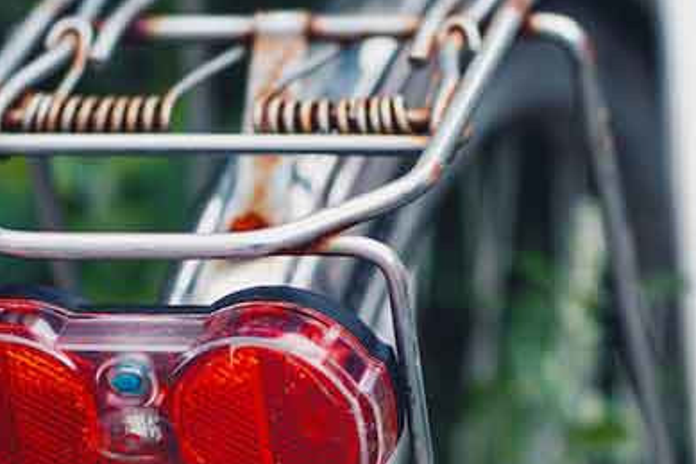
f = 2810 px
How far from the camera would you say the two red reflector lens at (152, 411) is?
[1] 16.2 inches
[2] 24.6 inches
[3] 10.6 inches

[2]

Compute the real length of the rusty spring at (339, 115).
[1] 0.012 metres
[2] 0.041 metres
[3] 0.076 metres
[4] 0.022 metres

[2]

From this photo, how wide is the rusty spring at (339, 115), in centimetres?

0.8 centimetres

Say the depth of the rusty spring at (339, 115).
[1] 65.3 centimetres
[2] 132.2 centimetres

[1]

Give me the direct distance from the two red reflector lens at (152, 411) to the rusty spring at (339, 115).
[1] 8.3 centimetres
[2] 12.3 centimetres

[1]

